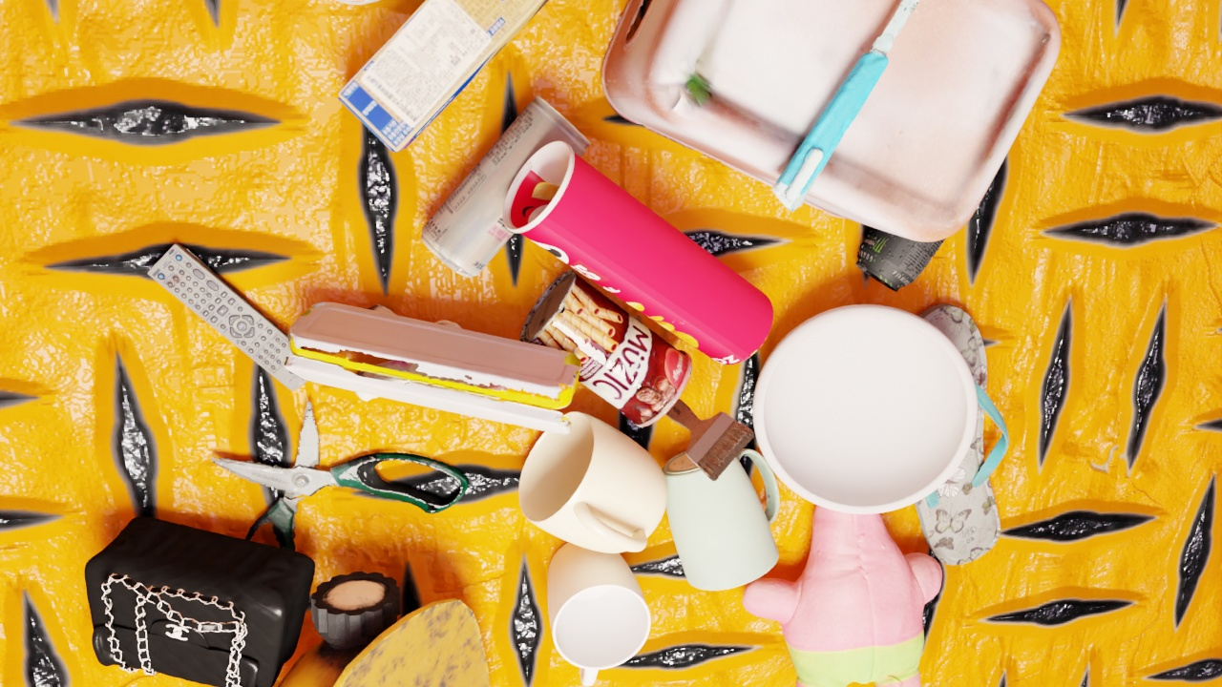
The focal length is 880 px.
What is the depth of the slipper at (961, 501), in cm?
79.0
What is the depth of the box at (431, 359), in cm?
63.1
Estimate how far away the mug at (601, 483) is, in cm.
70.3
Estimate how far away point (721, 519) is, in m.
0.714
